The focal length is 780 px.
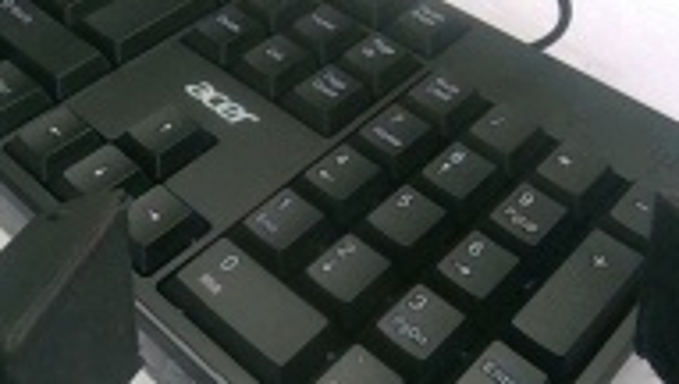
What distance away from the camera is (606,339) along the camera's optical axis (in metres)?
0.158

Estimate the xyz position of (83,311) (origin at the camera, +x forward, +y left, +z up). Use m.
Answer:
(0.082, 0.027, -0.013)

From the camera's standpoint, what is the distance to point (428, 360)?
14.8 cm

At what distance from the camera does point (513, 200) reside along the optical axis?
0.574ft

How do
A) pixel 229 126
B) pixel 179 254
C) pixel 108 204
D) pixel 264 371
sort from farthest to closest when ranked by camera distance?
pixel 229 126, pixel 179 254, pixel 264 371, pixel 108 204

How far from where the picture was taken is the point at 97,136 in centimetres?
19.0

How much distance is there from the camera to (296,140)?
0.630ft

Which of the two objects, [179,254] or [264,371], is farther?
[179,254]

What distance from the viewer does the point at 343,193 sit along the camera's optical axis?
175 mm

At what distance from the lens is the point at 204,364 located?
5.97 inches

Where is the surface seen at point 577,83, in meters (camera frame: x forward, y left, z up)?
(0.206, -0.063, 0.029)

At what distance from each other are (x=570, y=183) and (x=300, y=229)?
0.063 m

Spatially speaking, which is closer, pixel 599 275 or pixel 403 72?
pixel 599 275

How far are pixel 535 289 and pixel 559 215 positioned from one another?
0.063 ft

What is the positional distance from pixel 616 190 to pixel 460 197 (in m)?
0.039

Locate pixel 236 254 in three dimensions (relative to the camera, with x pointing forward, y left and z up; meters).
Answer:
(0.164, 0.022, -0.013)

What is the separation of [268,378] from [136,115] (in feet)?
0.270

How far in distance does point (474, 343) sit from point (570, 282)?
0.025 metres

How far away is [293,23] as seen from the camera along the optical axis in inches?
8.74

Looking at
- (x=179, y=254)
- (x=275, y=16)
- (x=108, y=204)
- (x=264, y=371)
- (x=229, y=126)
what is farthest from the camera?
(x=275, y=16)

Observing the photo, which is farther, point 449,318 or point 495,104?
point 495,104

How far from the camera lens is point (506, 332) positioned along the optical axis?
0.157m
